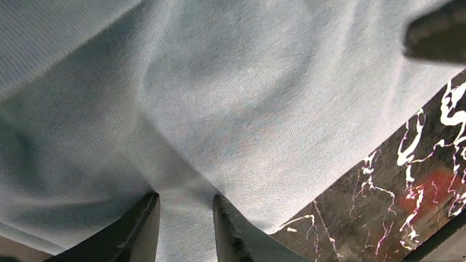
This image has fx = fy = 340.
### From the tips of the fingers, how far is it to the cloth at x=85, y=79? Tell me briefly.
The Euclidean distance from the gripper fingertips to the cloth at x=85, y=79 is 0.073 metres.

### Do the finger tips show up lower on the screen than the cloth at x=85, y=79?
Yes.

